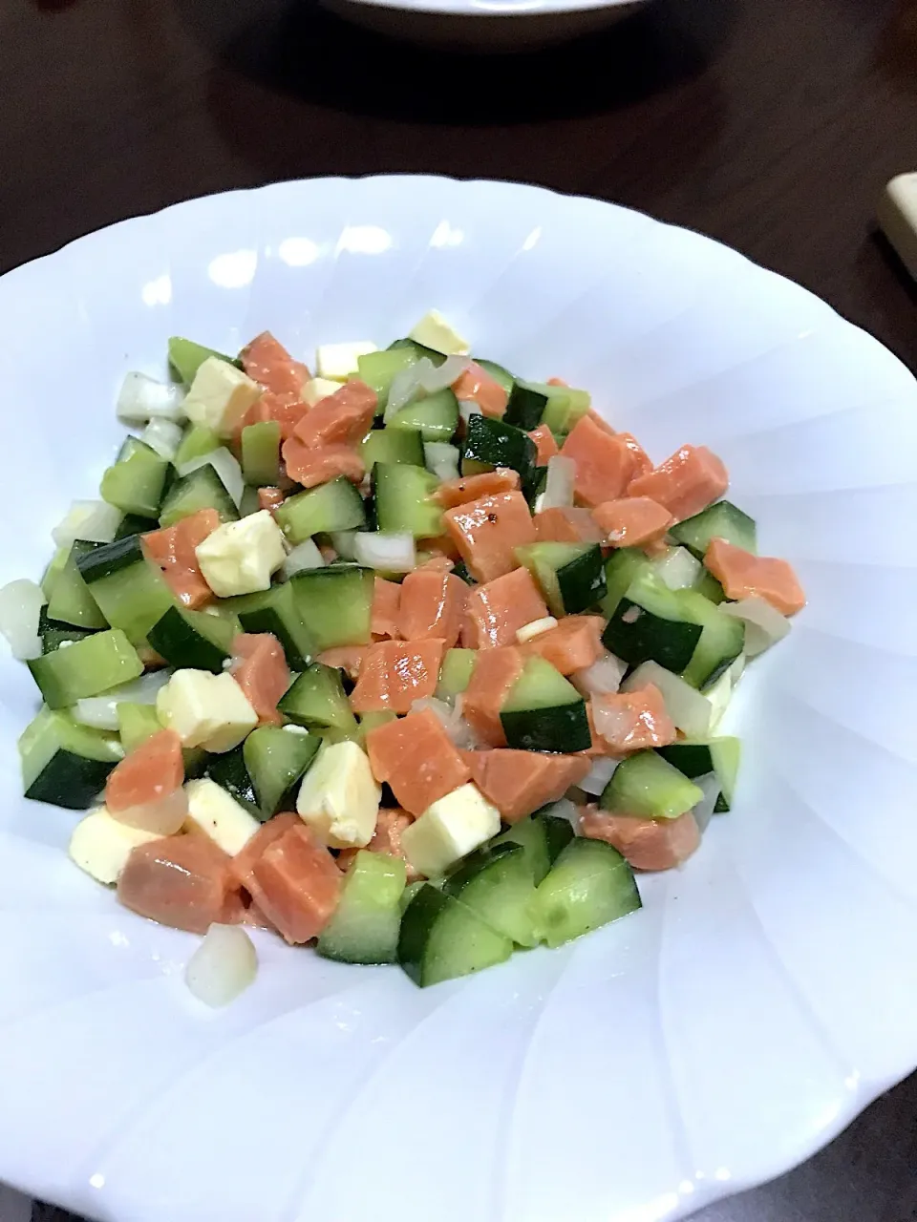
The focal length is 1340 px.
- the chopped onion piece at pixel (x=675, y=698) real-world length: 0.8 inches
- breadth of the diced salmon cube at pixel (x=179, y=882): 0.7 inches
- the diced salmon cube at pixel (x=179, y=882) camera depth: 9.9 inches
